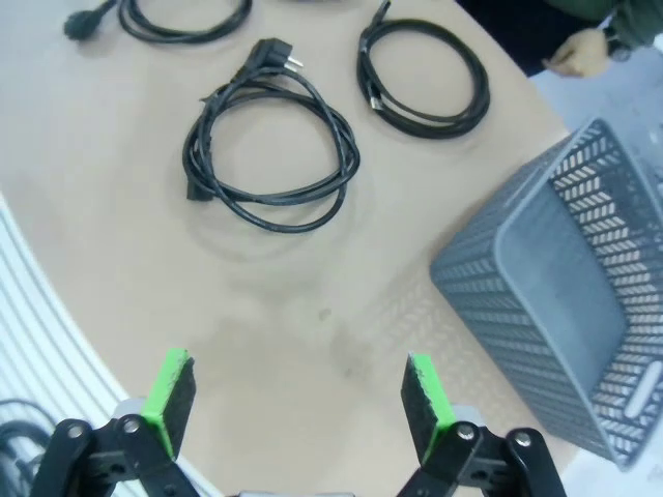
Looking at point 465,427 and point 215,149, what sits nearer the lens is point 465,427.
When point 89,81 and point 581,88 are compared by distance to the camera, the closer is point 89,81.
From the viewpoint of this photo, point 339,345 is 33.4 cm away.
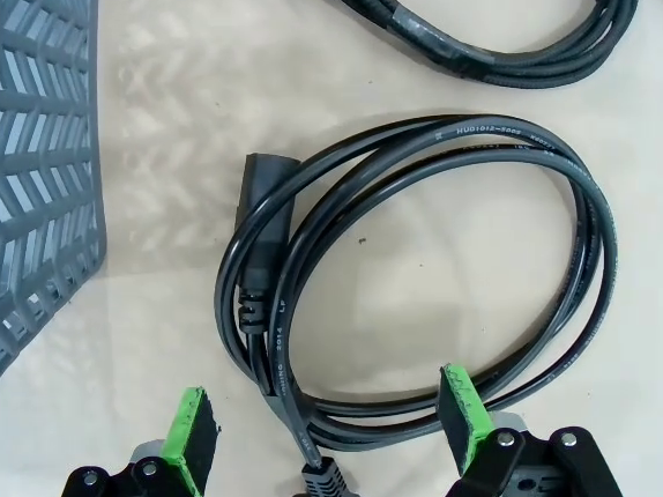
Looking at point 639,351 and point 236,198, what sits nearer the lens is point 236,198.
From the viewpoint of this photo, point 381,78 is 14.6 cm away.
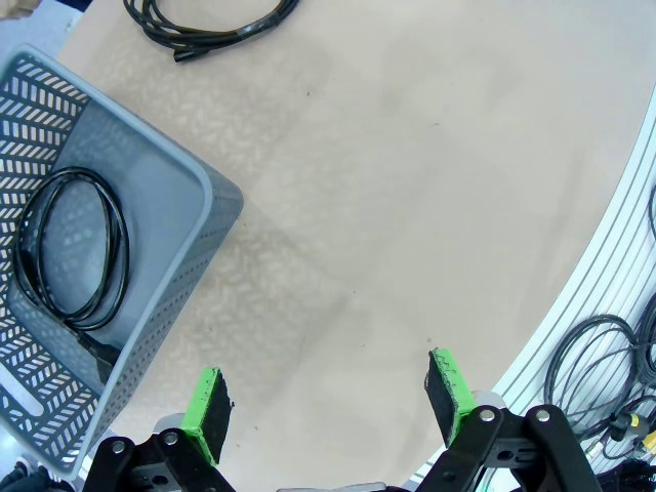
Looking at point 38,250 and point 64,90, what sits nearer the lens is point 64,90.
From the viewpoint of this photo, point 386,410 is 34.5 cm away.
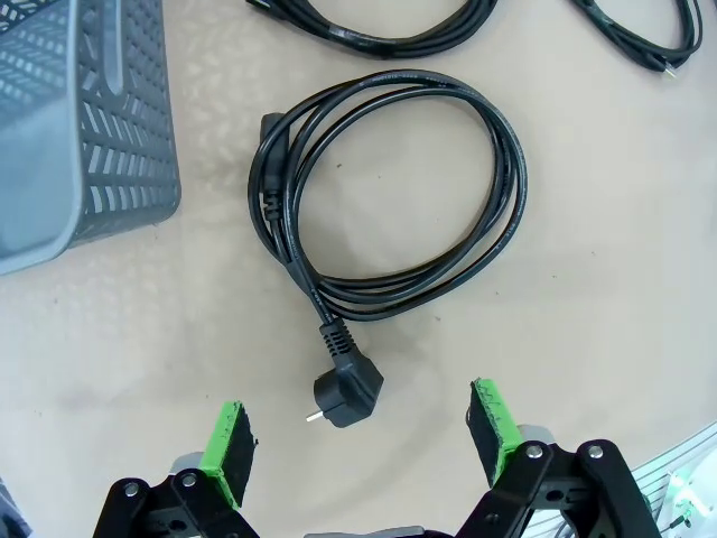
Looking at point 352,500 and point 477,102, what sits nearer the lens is point 477,102.
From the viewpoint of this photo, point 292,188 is 22.2 cm away.
